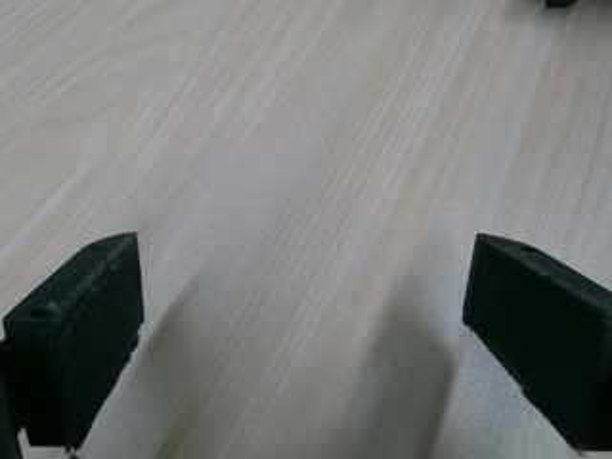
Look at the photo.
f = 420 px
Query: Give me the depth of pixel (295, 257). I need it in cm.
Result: The depth is 12.1 cm.
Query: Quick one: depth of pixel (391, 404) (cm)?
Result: 10.5 cm or so.
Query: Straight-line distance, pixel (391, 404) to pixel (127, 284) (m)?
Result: Around 0.070 m, point to point.
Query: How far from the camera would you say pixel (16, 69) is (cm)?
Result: It's roughly 14.5 cm from the lens.
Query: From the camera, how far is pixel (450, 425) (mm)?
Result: Roughly 104 mm.
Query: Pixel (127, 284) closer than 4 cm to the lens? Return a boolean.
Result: false
